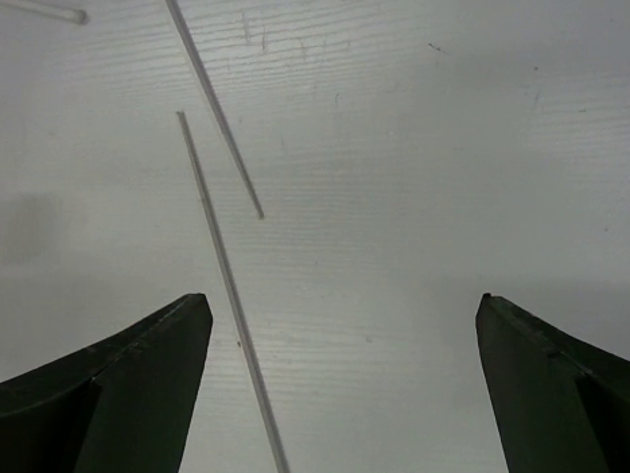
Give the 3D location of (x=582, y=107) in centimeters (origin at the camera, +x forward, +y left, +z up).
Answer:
(23.1, -12.0, 5.8)

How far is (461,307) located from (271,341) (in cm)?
11.0

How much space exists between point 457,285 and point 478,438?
0.085 metres

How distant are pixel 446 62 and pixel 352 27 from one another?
0.050 meters

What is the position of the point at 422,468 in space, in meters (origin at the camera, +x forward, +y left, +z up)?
(0.293, -0.060, -0.129)

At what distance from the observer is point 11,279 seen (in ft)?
1.193

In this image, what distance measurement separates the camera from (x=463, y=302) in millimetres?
267

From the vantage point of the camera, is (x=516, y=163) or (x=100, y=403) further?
(x=516, y=163)

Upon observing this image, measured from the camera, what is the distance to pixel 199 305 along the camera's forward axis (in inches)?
5.70

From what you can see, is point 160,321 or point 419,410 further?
point 419,410

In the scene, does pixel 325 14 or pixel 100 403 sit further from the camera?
pixel 325 14

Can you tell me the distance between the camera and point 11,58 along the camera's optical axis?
0.328 metres

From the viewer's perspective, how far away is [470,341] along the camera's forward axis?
0.884 ft

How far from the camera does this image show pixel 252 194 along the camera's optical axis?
29.1 centimetres

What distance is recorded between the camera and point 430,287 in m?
0.271

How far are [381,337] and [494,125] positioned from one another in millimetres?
123

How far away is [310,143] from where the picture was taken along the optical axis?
0.908 feet

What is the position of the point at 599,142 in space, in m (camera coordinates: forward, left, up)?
(0.232, -0.128, 0.042)

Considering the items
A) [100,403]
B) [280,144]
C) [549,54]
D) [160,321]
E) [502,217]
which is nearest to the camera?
[100,403]

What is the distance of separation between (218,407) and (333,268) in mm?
119

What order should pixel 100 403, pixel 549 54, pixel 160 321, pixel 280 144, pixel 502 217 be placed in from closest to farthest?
pixel 100 403
pixel 160 321
pixel 549 54
pixel 502 217
pixel 280 144

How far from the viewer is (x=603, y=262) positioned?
24.1 cm

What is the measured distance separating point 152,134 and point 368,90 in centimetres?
12.8
